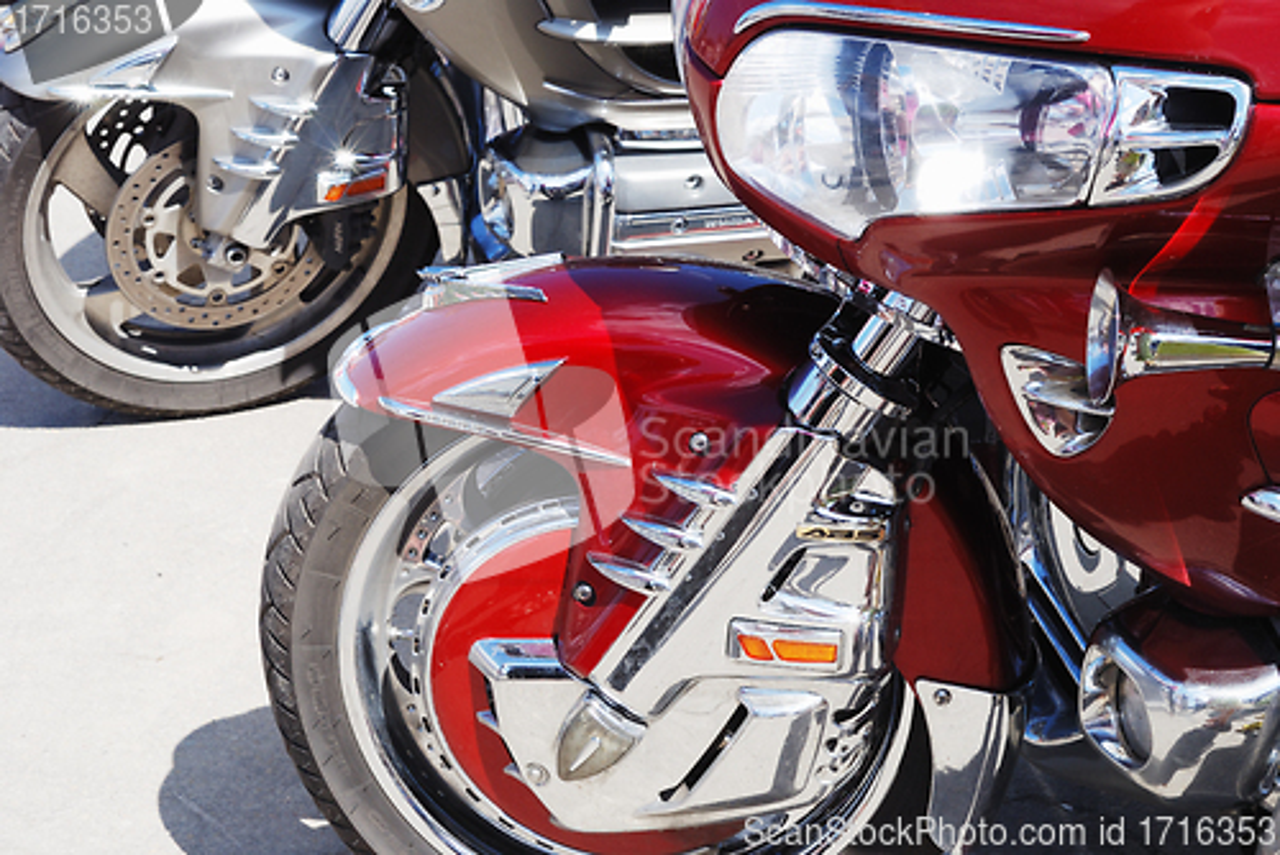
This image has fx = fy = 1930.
Query: What depth would a depth sensor at the camera report for the wheel rim at column 167, row 282 (feet)?
Result: 9.1
Query: From the camera, how far is the brake rotor at column 183, row 259 (feet)?
Result: 9.1
Query: How far is the chrome trim strip at column 503, row 433 from where the picture was taken (feet)?
Result: 5.3
Query: Which of these is closer to the viewer: the point at column 948, row 541 or the clear headlight lens?
Result: clear headlight lens
Query: camera to the chrome vent louver at column 1168, row 134 distance pls
Answer in feet.
Result: 4.2
Query: Of the point at column 1186, row 24 and the point at column 39, row 592, is the latter farther from the camera? (yes/no)
Result: Yes.
Query: is the camera less than 10 ft away from the point at column 853, row 211
(yes/no)
Result: Yes.
